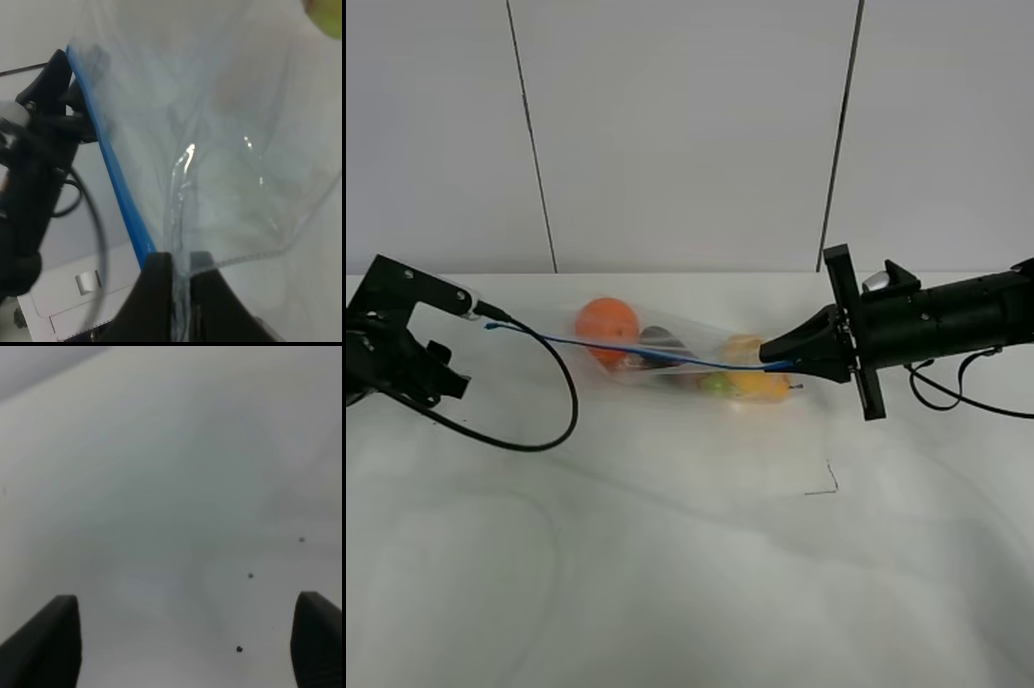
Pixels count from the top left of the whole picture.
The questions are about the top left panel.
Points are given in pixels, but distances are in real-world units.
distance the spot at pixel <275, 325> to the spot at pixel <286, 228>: 8.9 cm
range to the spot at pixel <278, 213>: 30.6 cm
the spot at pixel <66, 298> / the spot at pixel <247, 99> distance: 82.8 cm
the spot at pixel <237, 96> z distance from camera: 32.9 cm
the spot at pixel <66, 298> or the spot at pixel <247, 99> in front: The spot at pixel <247, 99>
